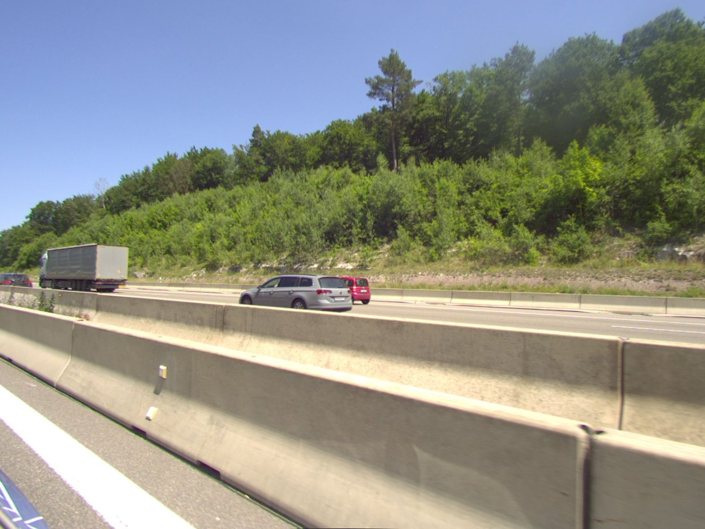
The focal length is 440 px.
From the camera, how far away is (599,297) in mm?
21902

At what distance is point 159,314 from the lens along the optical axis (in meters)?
9.16

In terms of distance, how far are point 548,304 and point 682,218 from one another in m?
12.2

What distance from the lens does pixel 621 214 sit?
3075 centimetres

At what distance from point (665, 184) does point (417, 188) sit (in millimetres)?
19632

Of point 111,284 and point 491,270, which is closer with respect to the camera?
point 491,270

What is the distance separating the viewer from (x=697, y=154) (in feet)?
92.1

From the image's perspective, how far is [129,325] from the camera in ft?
32.4

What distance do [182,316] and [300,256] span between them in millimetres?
39371

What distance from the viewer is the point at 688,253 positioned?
2582 centimetres

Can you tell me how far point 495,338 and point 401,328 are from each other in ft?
9.39

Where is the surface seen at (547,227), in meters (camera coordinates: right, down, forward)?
(14.49, -2.69, 32.97)

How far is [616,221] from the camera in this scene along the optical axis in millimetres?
30323

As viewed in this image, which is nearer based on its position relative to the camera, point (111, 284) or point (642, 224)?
point (642, 224)

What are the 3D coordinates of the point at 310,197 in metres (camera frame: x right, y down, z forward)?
(-5.22, -8.12, 54.64)

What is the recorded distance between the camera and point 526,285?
2799 cm

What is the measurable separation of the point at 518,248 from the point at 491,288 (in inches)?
162

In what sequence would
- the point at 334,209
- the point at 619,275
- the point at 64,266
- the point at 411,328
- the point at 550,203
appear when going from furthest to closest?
the point at 334,209 → the point at 64,266 → the point at 550,203 → the point at 619,275 → the point at 411,328

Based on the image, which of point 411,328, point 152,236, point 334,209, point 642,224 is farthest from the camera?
point 152,236

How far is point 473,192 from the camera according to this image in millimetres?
40947

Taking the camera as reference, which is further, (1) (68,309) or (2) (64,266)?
(2) (64,266)

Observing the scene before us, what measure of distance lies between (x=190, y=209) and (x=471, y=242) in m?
55.8

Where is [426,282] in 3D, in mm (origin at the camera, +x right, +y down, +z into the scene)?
(5592, 1310, 33223)
